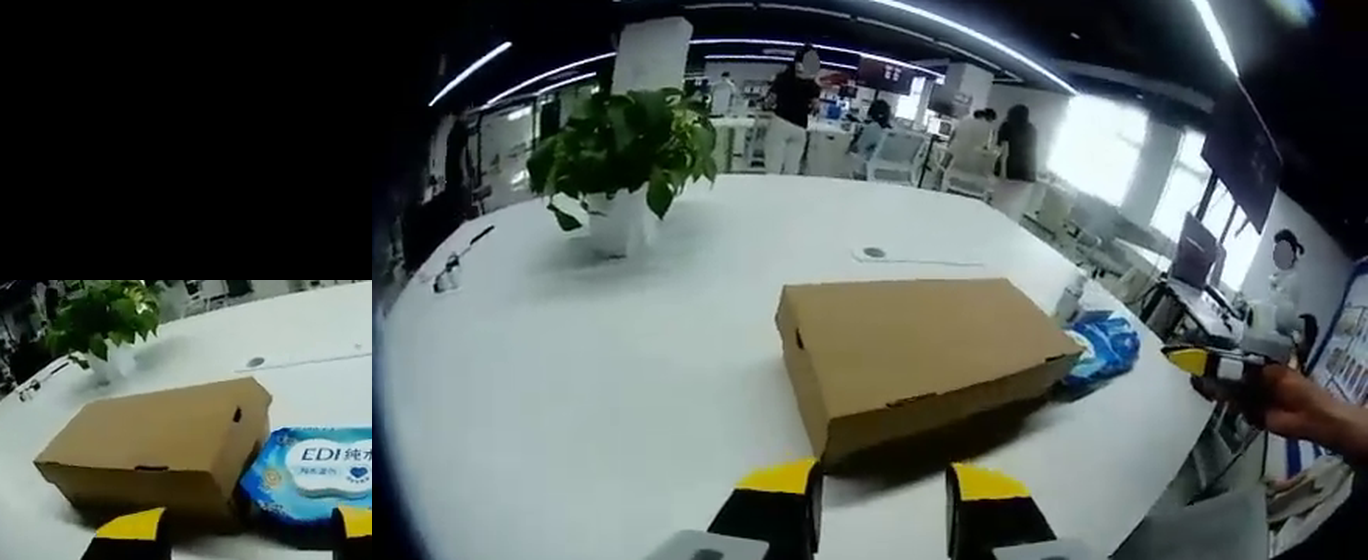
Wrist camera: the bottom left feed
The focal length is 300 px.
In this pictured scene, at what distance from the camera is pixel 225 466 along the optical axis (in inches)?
10.08

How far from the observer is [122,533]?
0.10m

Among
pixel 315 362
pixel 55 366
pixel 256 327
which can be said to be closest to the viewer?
pixel 315 362

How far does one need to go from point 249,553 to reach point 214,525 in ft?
0.17

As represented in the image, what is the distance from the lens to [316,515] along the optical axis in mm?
215

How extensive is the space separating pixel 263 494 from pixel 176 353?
0.67 m

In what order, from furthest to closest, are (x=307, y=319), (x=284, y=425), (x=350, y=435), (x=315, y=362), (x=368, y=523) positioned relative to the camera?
1. (x=307, y=319)
2. (x=315, y=362)
3. (x=284, y=425)
4. (x=350, y=435)
5. (x=368, y=523)

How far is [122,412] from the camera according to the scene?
1.294 feet

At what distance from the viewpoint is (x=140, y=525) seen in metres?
0.10

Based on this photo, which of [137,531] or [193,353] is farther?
[193,353]

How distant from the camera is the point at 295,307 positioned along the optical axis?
822 mm

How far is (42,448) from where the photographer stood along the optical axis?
2.217 ft

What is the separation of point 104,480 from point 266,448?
0.18 meters

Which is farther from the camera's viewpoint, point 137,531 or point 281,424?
point 281,424

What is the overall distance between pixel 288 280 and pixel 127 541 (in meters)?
3.23

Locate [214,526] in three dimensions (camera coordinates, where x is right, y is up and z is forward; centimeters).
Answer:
(2.5, -11.2, 29.5)

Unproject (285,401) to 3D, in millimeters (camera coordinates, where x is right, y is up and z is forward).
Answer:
(151, 27, 431)

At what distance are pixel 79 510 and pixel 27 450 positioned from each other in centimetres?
38.9

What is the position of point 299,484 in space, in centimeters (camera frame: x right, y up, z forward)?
(9.7, -5.9, 24.4)

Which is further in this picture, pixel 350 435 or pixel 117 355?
pixel 117 355

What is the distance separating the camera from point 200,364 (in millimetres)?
701

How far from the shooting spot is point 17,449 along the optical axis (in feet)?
2.45

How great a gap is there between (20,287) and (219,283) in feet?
13.41
